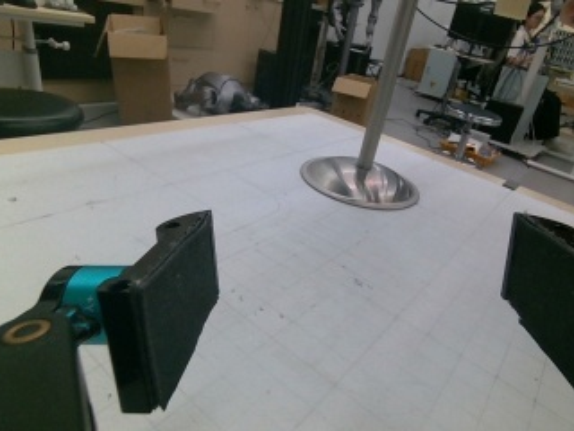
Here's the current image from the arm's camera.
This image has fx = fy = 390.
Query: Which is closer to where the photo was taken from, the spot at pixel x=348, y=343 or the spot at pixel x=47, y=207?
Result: the spot at pixel x=348, y=343
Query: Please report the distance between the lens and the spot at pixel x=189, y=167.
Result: approx. 0.435 meters
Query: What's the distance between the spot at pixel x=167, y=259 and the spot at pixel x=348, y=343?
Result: approx. 0.192 meters
